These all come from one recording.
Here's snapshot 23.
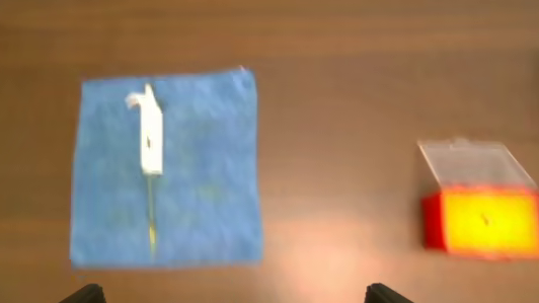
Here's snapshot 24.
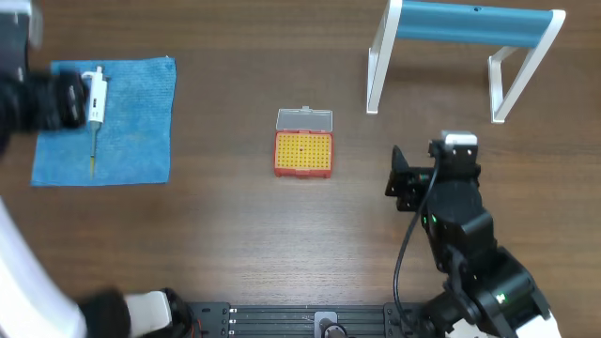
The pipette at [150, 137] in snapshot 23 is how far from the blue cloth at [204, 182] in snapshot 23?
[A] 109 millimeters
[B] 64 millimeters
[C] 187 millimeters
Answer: [A] 109 millimeters
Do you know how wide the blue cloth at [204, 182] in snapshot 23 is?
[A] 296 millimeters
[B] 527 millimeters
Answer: [A] 296 millimeters
